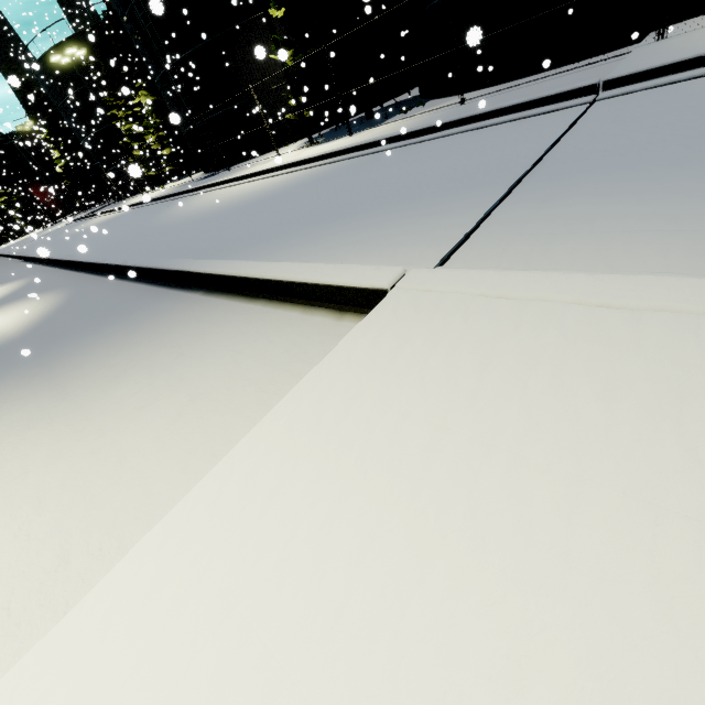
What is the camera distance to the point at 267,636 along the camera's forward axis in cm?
144

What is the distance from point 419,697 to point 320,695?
353mm

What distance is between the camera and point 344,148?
11750 mm

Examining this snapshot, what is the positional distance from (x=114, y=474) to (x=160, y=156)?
39.3 meters

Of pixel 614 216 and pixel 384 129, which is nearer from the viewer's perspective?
pixel 614 216

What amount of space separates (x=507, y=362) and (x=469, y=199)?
12.7ft

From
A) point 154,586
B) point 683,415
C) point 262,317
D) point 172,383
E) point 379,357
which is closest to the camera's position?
point 683,415

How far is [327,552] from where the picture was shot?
1612 mm

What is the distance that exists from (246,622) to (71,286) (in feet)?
44.2

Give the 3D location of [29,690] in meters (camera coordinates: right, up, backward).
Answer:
(-1.45, -1.51, -1.58)

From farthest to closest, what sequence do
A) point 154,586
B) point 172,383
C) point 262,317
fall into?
1. point 262,317
2. point 172,383
3. point 154,586

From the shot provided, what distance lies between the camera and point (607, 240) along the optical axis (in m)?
3.23

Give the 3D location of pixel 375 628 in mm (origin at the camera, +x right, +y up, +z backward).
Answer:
(86, -1046, -1336)

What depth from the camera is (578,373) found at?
190 cm

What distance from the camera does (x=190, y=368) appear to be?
439 centimetres

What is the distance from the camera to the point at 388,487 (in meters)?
1.76

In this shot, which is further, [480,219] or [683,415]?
[480,219]

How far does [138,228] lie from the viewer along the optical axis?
15.7m

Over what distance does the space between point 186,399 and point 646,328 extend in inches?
158

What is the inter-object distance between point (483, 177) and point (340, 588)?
20.1 feet

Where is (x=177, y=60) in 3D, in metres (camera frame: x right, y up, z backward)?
(-10.41, 17.44, -21.02)

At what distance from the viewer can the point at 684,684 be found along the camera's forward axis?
1002 mm

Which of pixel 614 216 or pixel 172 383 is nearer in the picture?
pixel 614 216
